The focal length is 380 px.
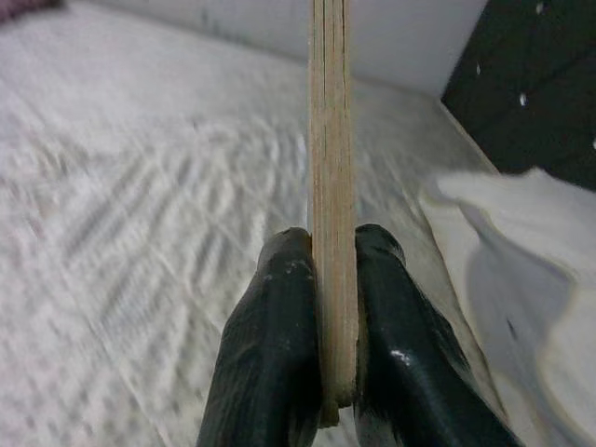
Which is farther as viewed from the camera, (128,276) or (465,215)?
(465,215)

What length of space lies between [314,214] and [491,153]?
1048mm

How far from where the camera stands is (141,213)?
1.654 feet

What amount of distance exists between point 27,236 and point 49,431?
23.2cm

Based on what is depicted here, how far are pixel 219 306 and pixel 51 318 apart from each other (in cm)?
15.9

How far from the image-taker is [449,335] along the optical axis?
0.203 ft

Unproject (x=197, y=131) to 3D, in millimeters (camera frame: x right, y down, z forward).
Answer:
(-194, -170, 715)

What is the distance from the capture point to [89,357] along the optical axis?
1.121 ft

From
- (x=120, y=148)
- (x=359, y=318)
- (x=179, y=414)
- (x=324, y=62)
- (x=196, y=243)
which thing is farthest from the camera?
(x=120, y=148)

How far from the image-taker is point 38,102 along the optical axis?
2.144ft

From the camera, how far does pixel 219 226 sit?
20.66 inches

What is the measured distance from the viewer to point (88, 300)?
1.266 feet

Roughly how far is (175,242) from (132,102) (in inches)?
15.83

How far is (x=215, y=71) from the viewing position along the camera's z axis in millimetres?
978

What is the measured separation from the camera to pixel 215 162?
651 millimetres

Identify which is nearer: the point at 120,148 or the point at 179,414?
the point at 179,414

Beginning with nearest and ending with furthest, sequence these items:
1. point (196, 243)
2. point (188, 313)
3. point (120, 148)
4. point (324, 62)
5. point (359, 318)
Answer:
1. point (359, 318)
2. point (324, 62)
3. point (188, 313)
4. point (196, 243)
5. point (120, 148)

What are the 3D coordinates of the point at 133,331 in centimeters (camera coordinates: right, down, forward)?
(-16.4, 10.7, 37.2)

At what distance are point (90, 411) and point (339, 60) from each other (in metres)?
0.344

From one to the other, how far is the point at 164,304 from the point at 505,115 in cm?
93.8

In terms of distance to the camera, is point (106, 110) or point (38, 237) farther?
point (106, 110)

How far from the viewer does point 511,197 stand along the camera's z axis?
525mm

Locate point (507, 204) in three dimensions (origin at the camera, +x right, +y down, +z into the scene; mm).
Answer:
(280, -24, 514)
